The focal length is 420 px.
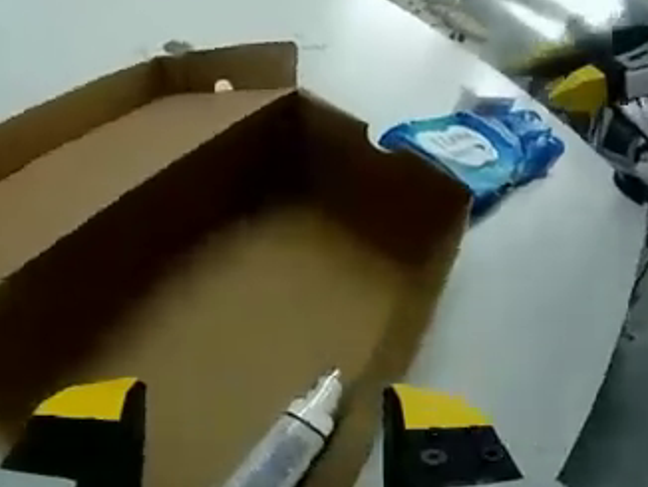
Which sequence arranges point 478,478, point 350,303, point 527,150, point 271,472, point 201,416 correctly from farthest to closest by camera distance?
1. point 527,150
2. point 350,303
3. point 201,416
4. point 271,472
5. point 478,478

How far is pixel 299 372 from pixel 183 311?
3.18 inches

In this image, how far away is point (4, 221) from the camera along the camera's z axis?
178 millimetres

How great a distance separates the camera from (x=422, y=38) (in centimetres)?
79.1

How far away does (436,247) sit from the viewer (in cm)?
30.4

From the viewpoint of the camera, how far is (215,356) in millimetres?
238

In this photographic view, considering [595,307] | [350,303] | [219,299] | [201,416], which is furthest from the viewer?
[595,307]

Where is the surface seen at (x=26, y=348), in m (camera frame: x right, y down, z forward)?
(-0.146, 0.059, 0.168)

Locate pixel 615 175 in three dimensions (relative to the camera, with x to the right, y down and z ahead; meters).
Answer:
(0.577, -0.108, 0.670)

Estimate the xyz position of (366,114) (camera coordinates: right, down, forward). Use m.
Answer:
(0.054, -0.154, 0.488)

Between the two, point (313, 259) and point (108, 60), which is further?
point (108, 60)

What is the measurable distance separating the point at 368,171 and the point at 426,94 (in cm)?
35.2

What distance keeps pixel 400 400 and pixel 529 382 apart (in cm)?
25.8

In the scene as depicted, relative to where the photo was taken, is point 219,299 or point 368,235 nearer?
point 219,299

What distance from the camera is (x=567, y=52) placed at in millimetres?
265

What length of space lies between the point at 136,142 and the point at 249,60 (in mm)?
117

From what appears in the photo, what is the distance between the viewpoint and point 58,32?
1.351 ft

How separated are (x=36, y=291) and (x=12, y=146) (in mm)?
153

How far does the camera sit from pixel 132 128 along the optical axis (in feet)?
0.92

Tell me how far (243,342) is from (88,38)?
17.20 inches

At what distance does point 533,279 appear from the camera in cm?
38.9

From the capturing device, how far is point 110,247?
199 mm

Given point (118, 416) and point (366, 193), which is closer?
point (118, 416)
